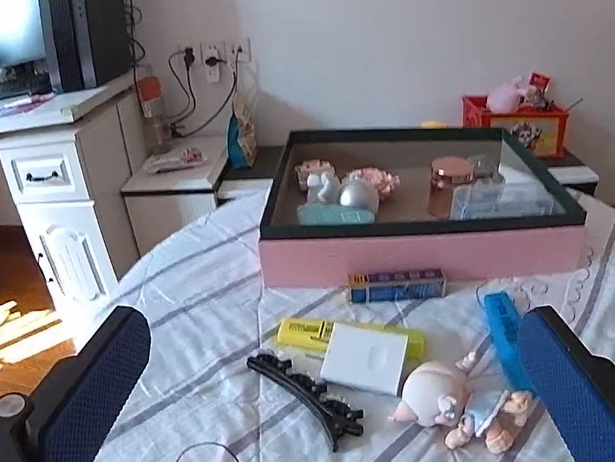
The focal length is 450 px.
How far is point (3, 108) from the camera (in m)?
1.101
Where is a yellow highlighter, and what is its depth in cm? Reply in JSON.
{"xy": [312, 331], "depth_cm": 30.5}
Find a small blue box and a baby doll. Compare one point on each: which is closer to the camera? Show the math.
Small blue box: pixel (398, 285), depth ≈ 34.5 cm
Baby doll: pixel (453, 406), depth ≈ 21.9 cm
Depths: 21.9 < 34.5
Closer: baby doll
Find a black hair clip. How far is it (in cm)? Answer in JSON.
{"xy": [306, 389], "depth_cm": 25.7}
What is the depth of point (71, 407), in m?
0.067
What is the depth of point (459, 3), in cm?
140.2
